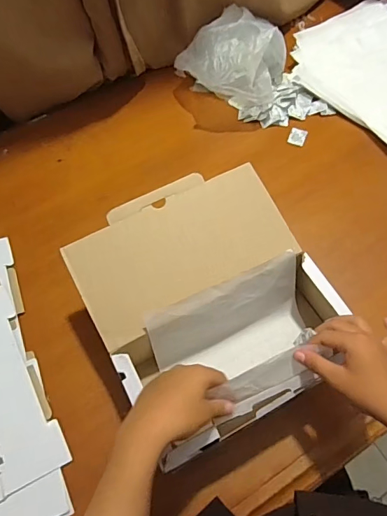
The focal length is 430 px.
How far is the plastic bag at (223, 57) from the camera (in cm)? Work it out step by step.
Opposite edges: (197, 31), (280, 81)
True span ~ 18.2 cm
Span in the image = sqrt((280 - 197)**2 + (81 - 31)**2) = 97 px
Depth = focal length * true span / span in the image = 430 * 18.2 / 97 = 80.7 cm
